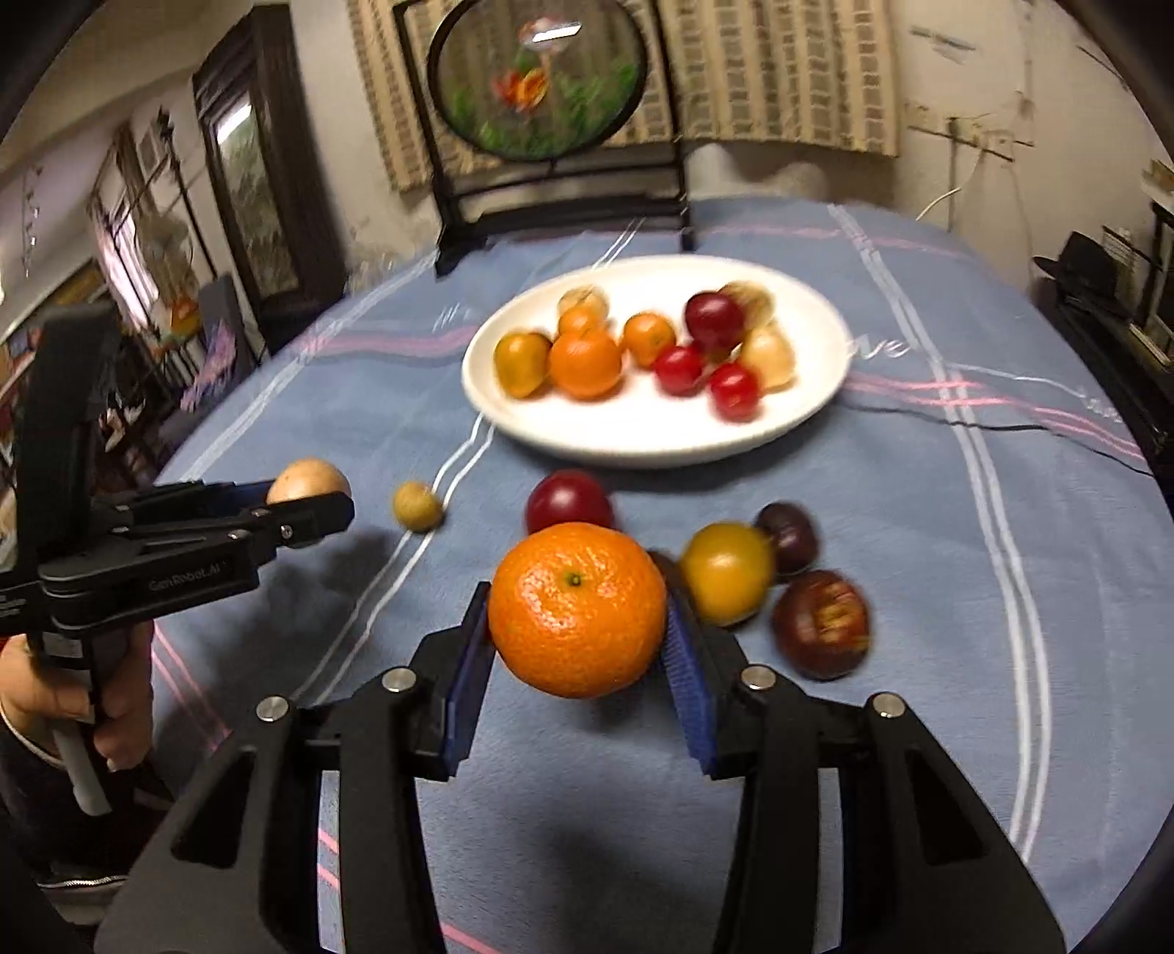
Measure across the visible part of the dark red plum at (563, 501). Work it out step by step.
Actual size ~ 3.4 cm
Edges: (526, 504), (608, 498)
Size in pixels = sqrt((608 - 526)**2 + (504 - 498)**2) = 82 px
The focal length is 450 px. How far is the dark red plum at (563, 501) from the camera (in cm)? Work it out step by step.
Depth = focal length * actual size / size in pixels = 450 * 3.4 / 82 = 18.7 cm
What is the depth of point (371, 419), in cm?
32.3
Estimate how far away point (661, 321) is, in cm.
26.7
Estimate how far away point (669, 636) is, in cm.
10.3
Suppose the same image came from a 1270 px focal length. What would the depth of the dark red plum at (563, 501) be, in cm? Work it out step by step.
Depth = focal length * actual size / size in pixels = 1270 * 3.4 / 82 = 52.7 cm
